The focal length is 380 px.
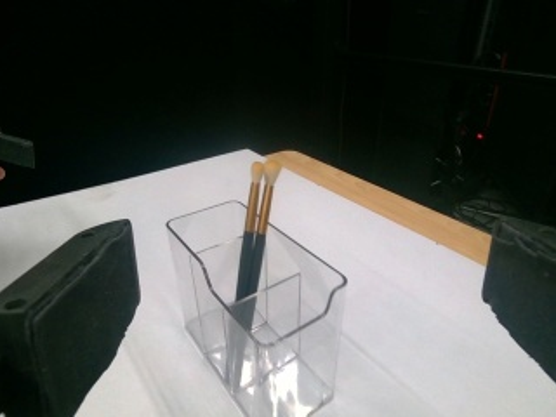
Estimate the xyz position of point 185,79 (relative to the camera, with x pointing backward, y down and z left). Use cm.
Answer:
(-103.9, -35.7, 25.6)

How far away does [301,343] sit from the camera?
0.681 ft

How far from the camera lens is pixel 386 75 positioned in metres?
1.560

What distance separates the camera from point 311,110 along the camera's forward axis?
1.410 meters

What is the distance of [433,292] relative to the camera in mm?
355

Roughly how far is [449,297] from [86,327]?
13.54 inches

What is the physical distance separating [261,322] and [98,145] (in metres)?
0.851

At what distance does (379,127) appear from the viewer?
1651 mm

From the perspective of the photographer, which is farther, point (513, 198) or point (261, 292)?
point (513, 198)

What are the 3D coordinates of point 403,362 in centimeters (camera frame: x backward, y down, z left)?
(-28.7, 11.7, -9.6)

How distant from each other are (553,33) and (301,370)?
161.9cm

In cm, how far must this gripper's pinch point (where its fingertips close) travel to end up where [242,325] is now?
11.2

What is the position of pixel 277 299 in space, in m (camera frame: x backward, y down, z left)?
(-0.248, 0.060, 0.000)

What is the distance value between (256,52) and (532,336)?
1.215m

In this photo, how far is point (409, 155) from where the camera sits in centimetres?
165.6

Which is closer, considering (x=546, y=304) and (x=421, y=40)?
(x=546, y=304)

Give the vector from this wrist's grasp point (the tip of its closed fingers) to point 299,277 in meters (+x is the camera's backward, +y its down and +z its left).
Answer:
(-0.140, 0.039, -0.006)

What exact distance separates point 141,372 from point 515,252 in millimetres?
275

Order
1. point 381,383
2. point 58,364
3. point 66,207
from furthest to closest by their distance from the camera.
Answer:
point 66,207 → point 381,383 → point 58,364

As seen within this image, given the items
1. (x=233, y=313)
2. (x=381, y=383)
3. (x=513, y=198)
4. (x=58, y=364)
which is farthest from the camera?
(x=513, y=198)

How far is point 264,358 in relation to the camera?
196 millimetres

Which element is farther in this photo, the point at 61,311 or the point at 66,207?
the point at 66,207

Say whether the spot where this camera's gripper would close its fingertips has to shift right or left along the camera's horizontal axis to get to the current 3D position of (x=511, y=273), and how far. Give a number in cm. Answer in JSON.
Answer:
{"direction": "right", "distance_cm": 4.3}

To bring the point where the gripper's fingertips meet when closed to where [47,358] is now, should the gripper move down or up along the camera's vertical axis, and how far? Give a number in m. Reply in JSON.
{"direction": "down", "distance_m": 0.018}

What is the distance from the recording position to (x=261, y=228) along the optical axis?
26.5 cm

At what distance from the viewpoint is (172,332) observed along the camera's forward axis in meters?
0.315

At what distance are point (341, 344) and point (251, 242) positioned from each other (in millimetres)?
118
